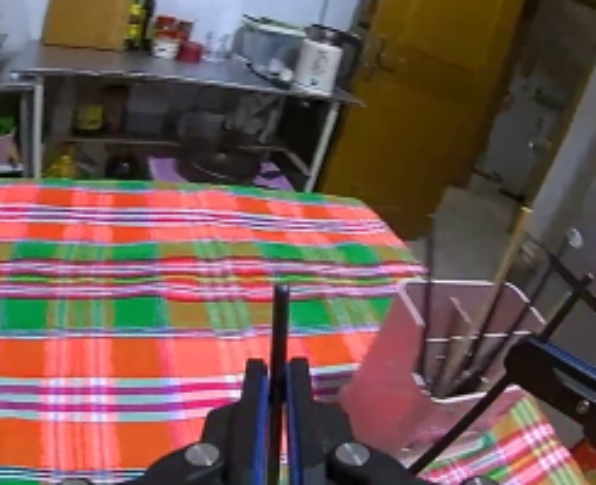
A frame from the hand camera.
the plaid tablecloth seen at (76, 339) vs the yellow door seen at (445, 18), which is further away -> yellow door
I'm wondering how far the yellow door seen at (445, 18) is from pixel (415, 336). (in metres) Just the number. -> 1.67
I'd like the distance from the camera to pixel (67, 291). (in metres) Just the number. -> 0.37
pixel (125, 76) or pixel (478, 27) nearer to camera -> pixel (125, 76)
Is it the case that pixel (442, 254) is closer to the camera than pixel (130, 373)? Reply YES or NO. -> NO
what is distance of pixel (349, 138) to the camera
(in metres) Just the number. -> 1.67
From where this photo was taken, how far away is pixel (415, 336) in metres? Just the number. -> 0.29
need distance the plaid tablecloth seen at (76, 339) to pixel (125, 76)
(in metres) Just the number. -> 0.97
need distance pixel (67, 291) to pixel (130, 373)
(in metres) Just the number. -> 0.12
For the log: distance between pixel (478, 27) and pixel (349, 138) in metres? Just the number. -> 0.83
